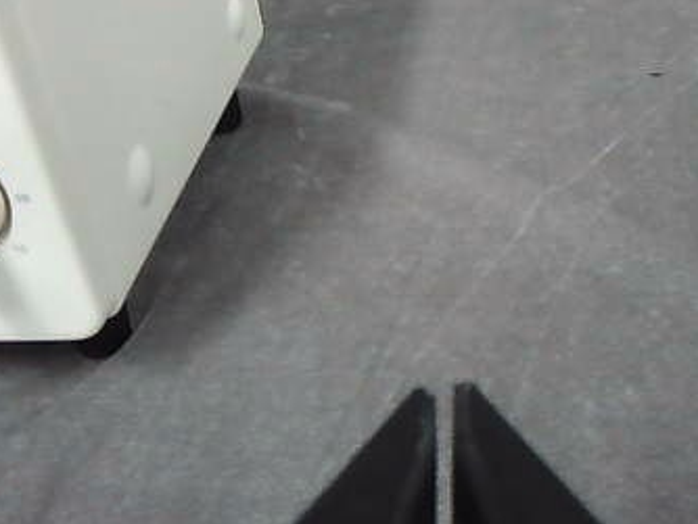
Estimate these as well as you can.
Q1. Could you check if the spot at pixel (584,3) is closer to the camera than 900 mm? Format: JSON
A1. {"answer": true}

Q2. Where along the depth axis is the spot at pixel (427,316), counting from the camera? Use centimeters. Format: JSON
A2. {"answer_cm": 31.8}

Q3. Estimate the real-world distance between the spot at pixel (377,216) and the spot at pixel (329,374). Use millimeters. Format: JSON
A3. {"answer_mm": 86}

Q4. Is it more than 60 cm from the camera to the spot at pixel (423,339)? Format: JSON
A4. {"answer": false}

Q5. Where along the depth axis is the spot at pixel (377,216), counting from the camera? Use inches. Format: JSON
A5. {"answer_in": 14.5}

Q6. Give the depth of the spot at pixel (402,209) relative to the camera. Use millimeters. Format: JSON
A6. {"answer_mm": 370}

